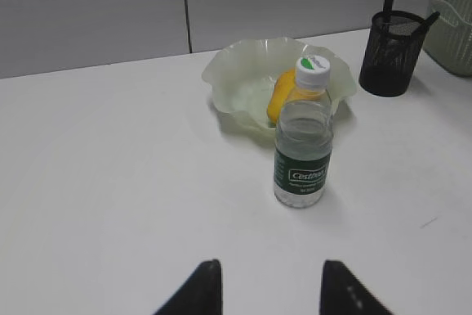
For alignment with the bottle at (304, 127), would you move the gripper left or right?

To center on the bottle at (304, 127), the arm must translate right.

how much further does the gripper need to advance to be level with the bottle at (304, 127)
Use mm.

Along the gripper's pointing direction, the bottle at (304, 127) lies ahead of the fingertips by 276 mm.

